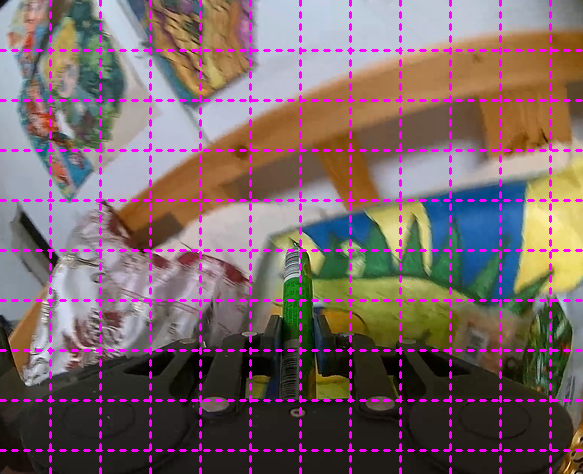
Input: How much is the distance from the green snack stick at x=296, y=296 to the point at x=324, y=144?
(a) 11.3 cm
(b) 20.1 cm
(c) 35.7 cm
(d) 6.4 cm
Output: b
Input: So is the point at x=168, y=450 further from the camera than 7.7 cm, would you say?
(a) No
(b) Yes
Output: a
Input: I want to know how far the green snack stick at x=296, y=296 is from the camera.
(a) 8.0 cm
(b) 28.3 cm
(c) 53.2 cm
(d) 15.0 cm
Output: d
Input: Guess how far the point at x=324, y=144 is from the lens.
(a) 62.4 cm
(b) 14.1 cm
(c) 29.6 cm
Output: c
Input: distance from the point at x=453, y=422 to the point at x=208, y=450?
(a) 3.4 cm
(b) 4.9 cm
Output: b
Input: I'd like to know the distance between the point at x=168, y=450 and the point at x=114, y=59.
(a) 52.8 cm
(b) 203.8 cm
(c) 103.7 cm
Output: a
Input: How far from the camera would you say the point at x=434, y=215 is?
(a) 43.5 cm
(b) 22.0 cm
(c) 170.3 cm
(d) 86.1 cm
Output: b
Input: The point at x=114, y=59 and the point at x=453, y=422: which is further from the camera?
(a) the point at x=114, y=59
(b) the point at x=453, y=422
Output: a
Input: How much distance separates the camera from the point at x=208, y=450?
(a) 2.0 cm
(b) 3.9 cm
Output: b
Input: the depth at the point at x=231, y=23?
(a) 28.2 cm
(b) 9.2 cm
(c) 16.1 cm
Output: a
